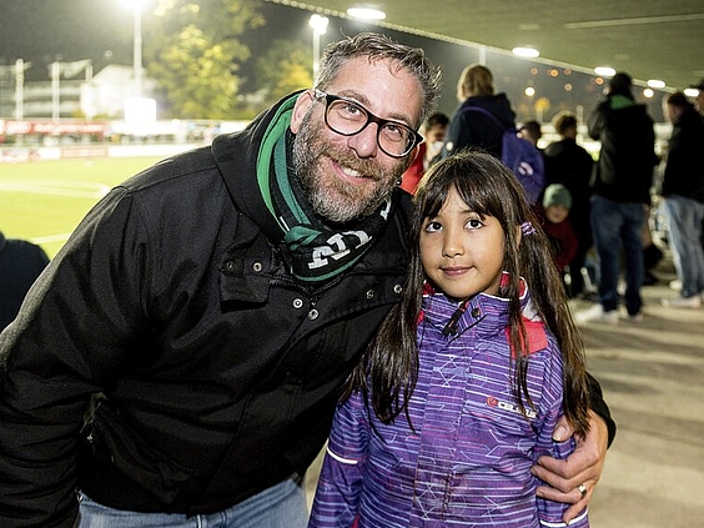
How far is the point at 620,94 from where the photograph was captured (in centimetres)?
764

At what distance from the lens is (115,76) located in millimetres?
4032

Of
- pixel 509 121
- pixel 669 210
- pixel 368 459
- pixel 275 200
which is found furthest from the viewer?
pixel 669 210

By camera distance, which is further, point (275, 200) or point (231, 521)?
point (231, 521)

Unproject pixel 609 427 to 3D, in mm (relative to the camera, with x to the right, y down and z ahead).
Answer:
(731, 464, 2136)

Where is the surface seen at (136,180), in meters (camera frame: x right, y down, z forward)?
(-0.48, -0.19, 1.71)

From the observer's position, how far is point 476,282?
2.01m

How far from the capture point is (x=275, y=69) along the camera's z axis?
5.45m

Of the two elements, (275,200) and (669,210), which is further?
(669,210)

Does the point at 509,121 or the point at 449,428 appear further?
the point at 509,121

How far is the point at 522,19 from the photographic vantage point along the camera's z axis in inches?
312

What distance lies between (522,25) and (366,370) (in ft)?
23.7

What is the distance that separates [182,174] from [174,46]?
3077 millimetres

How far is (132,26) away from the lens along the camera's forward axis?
407cm

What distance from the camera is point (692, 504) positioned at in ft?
13.1

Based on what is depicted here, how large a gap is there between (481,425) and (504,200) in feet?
2.00

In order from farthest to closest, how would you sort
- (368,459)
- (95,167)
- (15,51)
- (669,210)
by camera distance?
1. (669,210)
2. (95,167)
3. (15,51)
4. (368,459)

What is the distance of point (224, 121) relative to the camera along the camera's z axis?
4.98 m

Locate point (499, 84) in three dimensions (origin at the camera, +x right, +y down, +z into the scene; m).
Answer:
(1.43, -1.74, 7.33)

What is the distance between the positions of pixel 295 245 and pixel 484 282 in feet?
1.87

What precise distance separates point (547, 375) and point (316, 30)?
14.7 feet

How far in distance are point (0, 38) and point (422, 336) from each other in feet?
8.03

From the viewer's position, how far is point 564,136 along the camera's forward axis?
8.32 metres
